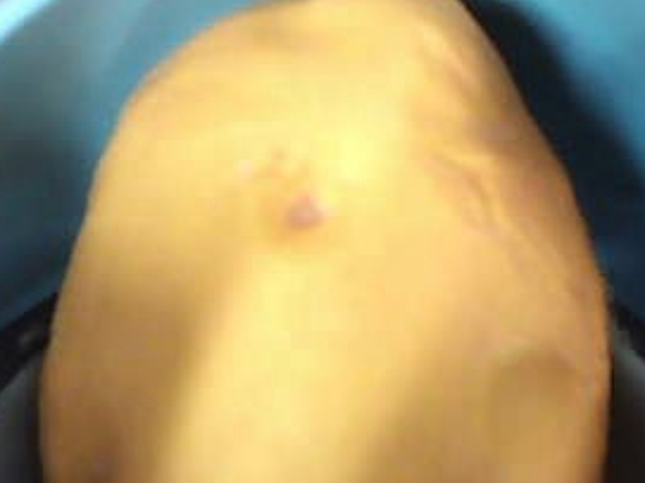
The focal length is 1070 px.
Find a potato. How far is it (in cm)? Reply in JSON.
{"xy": [327, 369], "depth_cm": 8.7}
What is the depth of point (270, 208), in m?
0.10
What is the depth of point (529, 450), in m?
0.09
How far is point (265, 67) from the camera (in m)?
0.11
